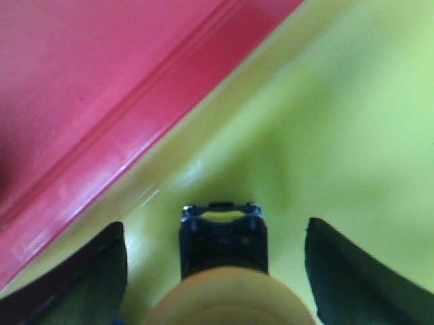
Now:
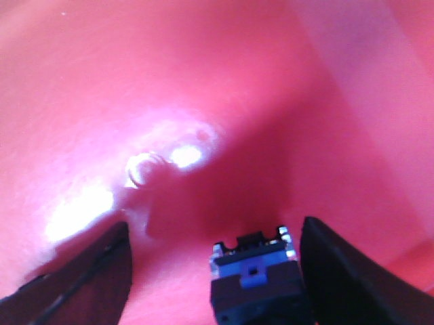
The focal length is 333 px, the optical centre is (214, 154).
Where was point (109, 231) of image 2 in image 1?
on the gripper
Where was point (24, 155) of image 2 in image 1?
out of view
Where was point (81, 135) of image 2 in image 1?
out of view
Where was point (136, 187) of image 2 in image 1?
out of view
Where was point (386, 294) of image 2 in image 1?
on the gripper
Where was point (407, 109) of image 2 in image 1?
out of view
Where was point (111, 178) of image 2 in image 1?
out of view
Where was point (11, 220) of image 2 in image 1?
out of view
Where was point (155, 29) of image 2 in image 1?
out of view
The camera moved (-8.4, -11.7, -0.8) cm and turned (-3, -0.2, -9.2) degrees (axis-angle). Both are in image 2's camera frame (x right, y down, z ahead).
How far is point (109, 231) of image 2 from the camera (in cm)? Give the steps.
Match in image 1: it moves with the camera, so can't triangulate
Estimated depth ≈ 10.4 cm
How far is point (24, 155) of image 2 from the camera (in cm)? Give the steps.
Match in image 1: out of view, so can't triangulate
Estimated depth ≈ 13.9 cm
